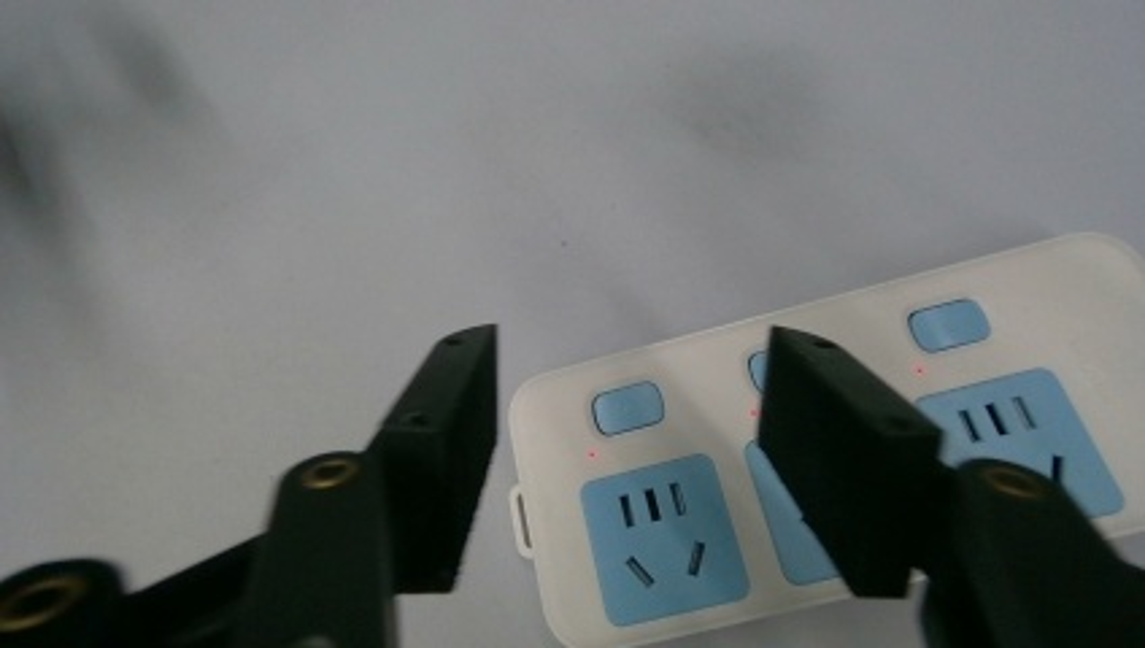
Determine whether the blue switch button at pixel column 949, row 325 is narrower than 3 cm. Yes.
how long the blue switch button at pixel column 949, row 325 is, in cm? Roughly 1.7 cm.
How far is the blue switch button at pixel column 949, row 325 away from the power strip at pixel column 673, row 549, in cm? Roughly 8.9 cm in a straight line.
